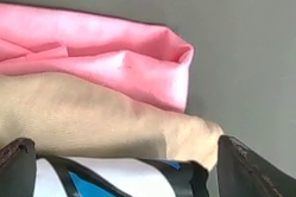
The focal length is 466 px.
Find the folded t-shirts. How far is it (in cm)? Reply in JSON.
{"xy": [32, 77], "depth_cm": 23.3}
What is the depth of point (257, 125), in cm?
35.6
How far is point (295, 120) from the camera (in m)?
0.36
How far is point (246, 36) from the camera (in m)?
0.31
